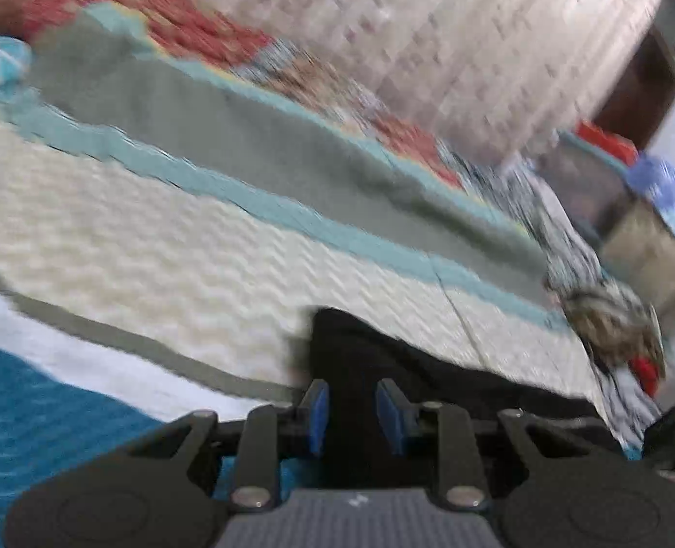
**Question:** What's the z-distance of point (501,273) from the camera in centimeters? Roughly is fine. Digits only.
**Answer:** 79

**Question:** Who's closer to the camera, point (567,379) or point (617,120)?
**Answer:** point (567,379)

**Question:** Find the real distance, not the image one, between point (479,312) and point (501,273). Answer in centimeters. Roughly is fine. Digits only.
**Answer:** 28

